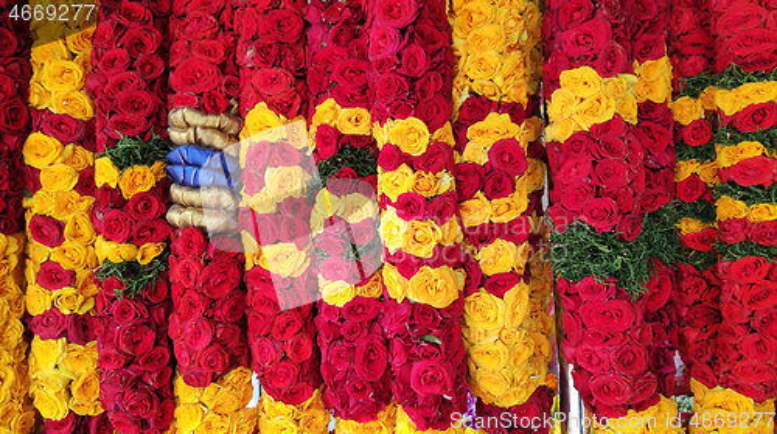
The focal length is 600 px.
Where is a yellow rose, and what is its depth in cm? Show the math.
Position in the image: (435, 287)
Edges: (407, 290), (462, 283)
Size in pixels = √((462 - 407)² + (290 - 283)²) = 55 px
Actual size ≈ 5.6 cm
Distance from the camera = focal length × actual size / size in pixels = 600 × 5.6 / 55 = 61.1 cm
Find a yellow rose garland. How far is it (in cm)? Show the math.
Position in the image: (70, 210)
Edges: (58, 24), (64, 416)
Size in pixels = √((64 - 58)² + (416 - 24)²) = 392 px
Actual size ≈ 46.7 cm
Distance from the camera = focal length × actual size / size in pixels = 600 × 46.7 / 392 = 71.5 cm
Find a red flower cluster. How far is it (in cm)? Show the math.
Position in the image: (207, 307)
Edges: (199, 229), (210, 381)
Size in pixels = √((210 - 199)² + (381 - 229)²) = 152 px
Actual size ≈ 17.0 cm
Distance from the camera = focal length × actual size / size in pixels = 600 × 17.0 / 152 = 67.1 cm
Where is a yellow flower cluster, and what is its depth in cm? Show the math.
Position in the image: (510, 339)
Edges: (494, 403), (535, 255)
Size in pixels = √((535 - 494)² + (403 - 255)²) = 154 px
Actual size ≈ 16.5 cm
Distance from the camera = focal length × actual size / size in pixels = 600 × 16.5 / 154 = 64.3 cm
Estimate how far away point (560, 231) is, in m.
0.65
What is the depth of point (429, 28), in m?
0.62
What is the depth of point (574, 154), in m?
0.64
